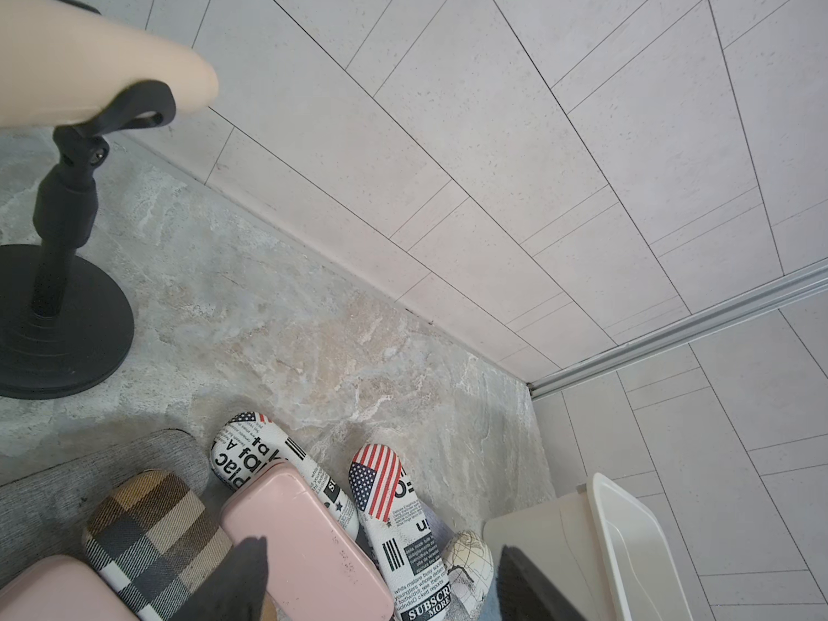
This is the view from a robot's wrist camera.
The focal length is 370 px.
Compared with the black stand at <27, 316>, the plaid case at <155, 541> sits to the right in the photo.
Left/right direction to push the black stand at <27, 316> to the pink case at <329, 590>: right.
For the black stand at <27, 316> versus the plaid case at <155, 541> in the camera frame, the vertical direction is up.
The vertical direction in the picture that takes the pink case at <329, 590> to the black stand at <27, 316> is up.
